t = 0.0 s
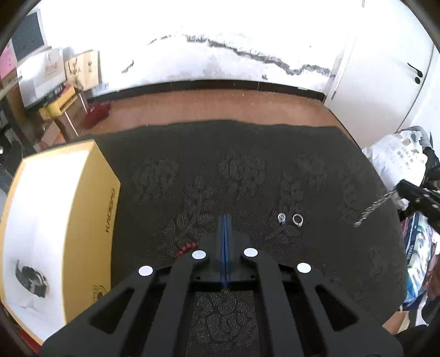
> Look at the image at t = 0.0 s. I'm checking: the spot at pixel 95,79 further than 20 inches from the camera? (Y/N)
Y
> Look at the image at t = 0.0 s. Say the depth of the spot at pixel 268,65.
about 48.5 inches
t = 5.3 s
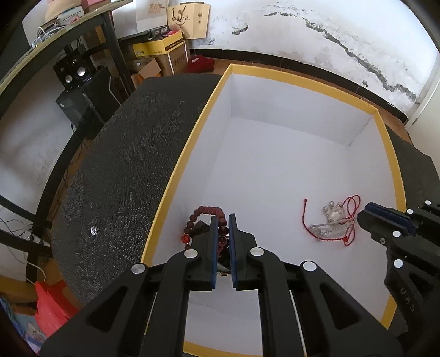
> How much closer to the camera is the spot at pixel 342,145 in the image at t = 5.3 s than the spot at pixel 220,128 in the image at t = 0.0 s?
4.7 inches
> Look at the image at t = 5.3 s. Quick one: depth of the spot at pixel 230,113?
about 10.5 inches
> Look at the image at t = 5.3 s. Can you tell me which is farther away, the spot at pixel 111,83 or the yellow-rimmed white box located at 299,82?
the spot at pixel 111,83
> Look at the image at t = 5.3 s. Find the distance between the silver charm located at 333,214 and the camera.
about 7.8 inches
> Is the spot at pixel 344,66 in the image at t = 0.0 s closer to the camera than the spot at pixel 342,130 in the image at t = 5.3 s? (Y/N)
N
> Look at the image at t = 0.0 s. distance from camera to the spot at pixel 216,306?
about 7.0 inches
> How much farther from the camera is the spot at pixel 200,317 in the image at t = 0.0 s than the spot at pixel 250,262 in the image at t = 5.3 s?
3.6 inches
